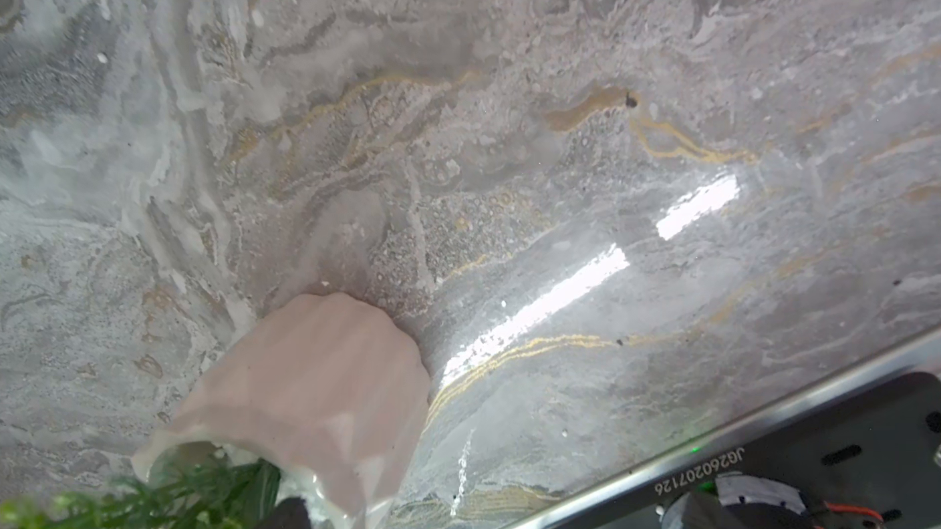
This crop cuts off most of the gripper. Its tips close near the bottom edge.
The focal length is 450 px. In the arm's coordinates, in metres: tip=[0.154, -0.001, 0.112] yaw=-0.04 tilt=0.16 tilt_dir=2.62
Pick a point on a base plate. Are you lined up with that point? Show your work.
Base plate: at (874, 423)
Spot straight below the gripper: (528, 294)
Offset right in the image ≈ 0.142 m
Offset up in the image ≈ -0.038 m
Image right, in the arm's axes = (cos(yaw), sin(yaw)) = (cos(-0.04), sin(-0.04)) = (0.999, -0.040)
Image up, in the arm's axes = (-sin(yaw), cos(yaw)) = (0.040, 0.999)
Move = offset right × image right + offset up × image up = 0.142 × (0.999, -0.040) + (-0.038) × (0.040, 0.999) = (0.140, -0.044) m
Goal = tip + move = (0.154, -0.001) + (0.140, -0.044) = (0.294, -0.045) m
Length of the move = √(0.140² + (-0.044)²) = 0.147 m
Lined up (within 0.02 m)? 0.147 ≥ 0.02, so no
